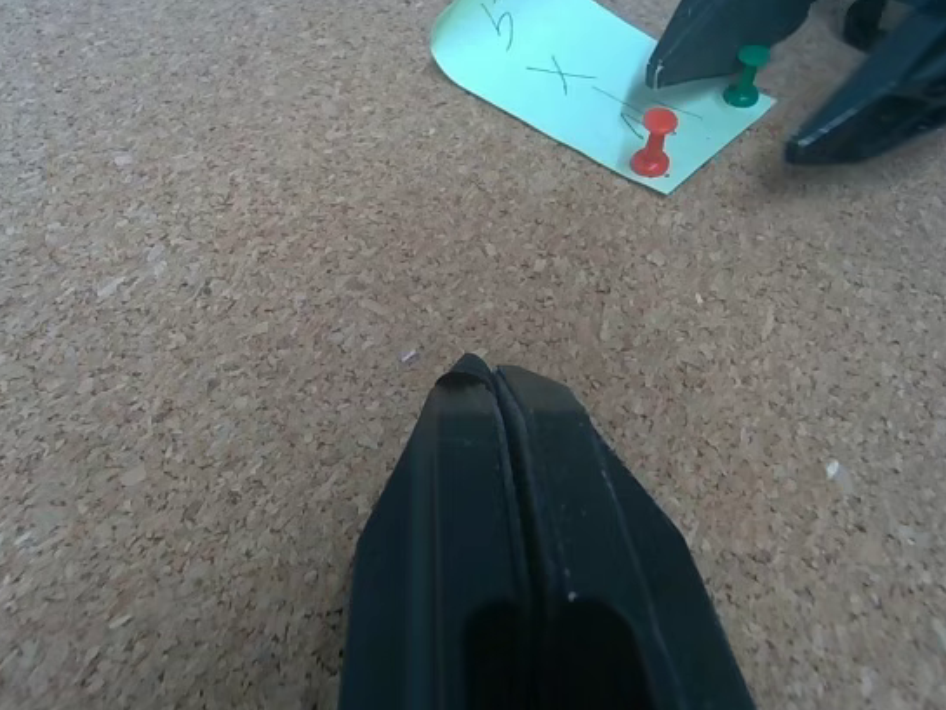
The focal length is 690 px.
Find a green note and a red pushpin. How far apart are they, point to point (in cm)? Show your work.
Green note: pixel (524, 40), depth ≈ 17.6 cm
Red pushpin: pixel (651, 159), depth ≈ 14.3 cm
Offset across the image ≈ 4.5 cm
Depth offset = 17.6 − 14.3 = 3.3 cm
Distance = √(offset across the image² + depth offset²) = √(4.5² + 3.3²) = 5.6 cm
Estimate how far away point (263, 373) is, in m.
0.109
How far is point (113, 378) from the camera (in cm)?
10.8
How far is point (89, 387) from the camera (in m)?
0.107
